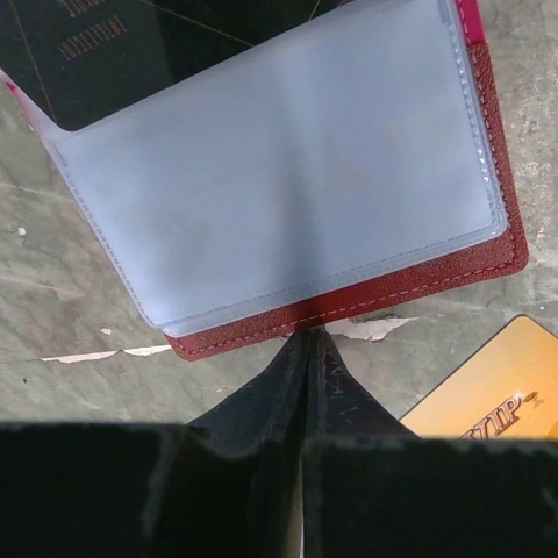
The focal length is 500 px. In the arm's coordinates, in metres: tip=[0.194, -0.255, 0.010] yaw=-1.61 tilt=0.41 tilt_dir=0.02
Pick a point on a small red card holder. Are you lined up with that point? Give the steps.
Small red card holder: at (493, 258)
Going straight down, the gripper lands at: (313, 336)
Gap right in the image ≈ 0.048 m
Gap up in the image ≈ 0.029 m
Image right, in the arm's axes = (cos(yaw), sin(yaw)) = (cos(-1.61), sin(-1.61)) = (-0.039, -0.999)
Image up, in the arm's axes = (-sin(yaw), cos(yaw)) = (0.999, -0.039)
Move = gap right · image right + gap up · image up = 0.048 · (-0.039, -0.999) + 0.029 · (0.999, -0.039) = (0.027, -0.049) m
Target = tip + move = (0.194, -0.255) + (0.027, -0.049) = (0.221, -0.304) m
Length of the move = √(0.027² + (-0.049)²) = 0.056 m
Lined up (within 0.02 m)? 0.056 ≥ 0.02, so no
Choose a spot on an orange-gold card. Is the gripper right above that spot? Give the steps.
Orange-gold card: at (524, 392)
Going straight down, the gripper lands at: (313, 336)
Gap right in the image ≈ 0.068 m
Gap up in the image ≈ -0.020 m
Image right, in the arm's axes = (cos(yaw), sin(yaw)) = (cos(-1.61), sin(-1.61)) = (-0.039, -0.999)
Image up, in the arm's axes = (-sin(yaw), cos(yaw)) = (0.999, -0.039)
Move = gap right · image right + gap up · image up = 0.068 · (-0.039, -0.999) + (-0.020) · (0.999, -0.039) = (-0.023, -0.067) m
Target = tip + move = (0.194, -0.255) + (-0.023, -0.067) = (0.171, -0.322) m
Length of the move = √((-0.023)² + (-0.067)²) = 0.071 m
Lined up (within 0.02 m)? 0.071 ≥ 0.02, so no
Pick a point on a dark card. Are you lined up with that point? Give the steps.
Dark card: at (90, 52)
Going straight down, the gripper lands at: (313, 336)
Gap right in the image ≈ -0.045 m
Gap up in the image ≈ 0.078 m
Image right, in the arm's axes = (cos(yaw), sin(yaw)) = (cos(-1.61), sin(-1.61)) = (-0.039, -0.999)
Image up, in the arm's axes = (-sin(yaw), cos(yaw)) = (0.999, -0.039)
Move = gap right · image right + gap up · image up = -0.045 · (-0.039, -0.999) + 0.078 · (0.999, -0.039) = (0.080, 0.042) m
Target = tip + move = (0.194, -0.255) + (0.080, 0.042) = (0.274, -0.213) m
Length of the move = √(0.080² + 0.042²) = 0.090 m
Lined up (within 0.02 m)? 0.090 ≥ 0.02, so no
